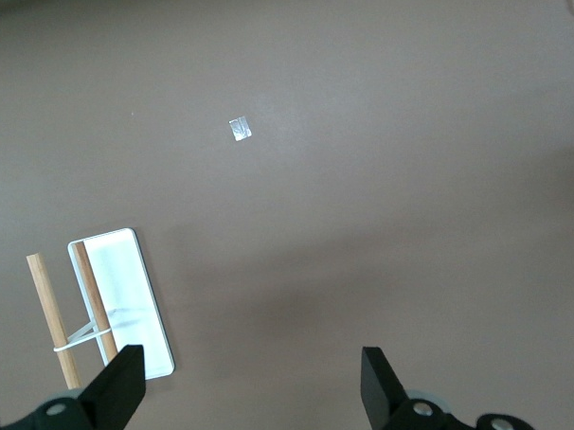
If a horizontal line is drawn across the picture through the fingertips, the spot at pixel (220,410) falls below it.
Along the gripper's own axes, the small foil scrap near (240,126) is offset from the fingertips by 5 centimetres left, 16 centimetres up and 39 centimetres forward.
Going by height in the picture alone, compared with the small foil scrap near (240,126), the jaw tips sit lower.
